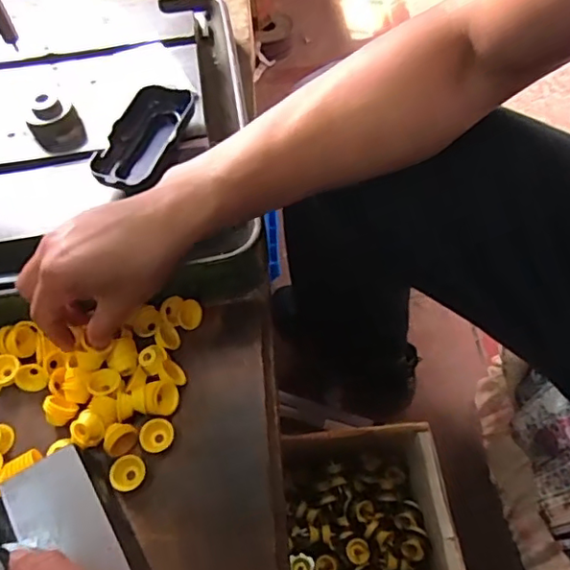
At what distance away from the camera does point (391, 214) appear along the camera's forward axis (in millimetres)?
519

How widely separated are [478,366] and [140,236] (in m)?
0.667

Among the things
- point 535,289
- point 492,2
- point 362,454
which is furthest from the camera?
point 362,454

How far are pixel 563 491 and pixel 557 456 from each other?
0.033 m

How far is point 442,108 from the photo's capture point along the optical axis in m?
0.380

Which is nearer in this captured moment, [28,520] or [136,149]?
[28,520]

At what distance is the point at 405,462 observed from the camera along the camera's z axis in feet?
2.225

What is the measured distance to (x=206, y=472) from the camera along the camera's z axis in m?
0.407

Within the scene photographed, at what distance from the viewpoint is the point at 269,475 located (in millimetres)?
407

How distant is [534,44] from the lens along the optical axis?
1.115ft

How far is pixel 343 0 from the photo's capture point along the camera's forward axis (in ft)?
4.519

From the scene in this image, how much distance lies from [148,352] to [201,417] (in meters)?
0.066

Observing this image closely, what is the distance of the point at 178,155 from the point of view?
0.481 meters

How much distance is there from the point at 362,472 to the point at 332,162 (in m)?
0.409

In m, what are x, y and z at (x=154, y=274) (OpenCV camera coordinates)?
(-0.087, -0.007, 0.376)

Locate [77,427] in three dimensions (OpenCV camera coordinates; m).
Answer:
(-0.148, 0.102, 0.403)

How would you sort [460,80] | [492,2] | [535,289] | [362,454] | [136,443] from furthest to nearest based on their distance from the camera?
[362,454] > [535,289] > [136,443] > [460,80] > [492,2]

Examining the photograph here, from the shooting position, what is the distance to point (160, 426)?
1.367 ft

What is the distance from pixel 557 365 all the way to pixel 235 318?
0.263 m

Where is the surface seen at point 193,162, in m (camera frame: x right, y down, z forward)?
(-0.061, -0.081, 0.375)

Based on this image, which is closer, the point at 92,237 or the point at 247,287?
the point at 92,237

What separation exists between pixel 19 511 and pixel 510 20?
1.375 feet

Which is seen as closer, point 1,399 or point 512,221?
point 1,399
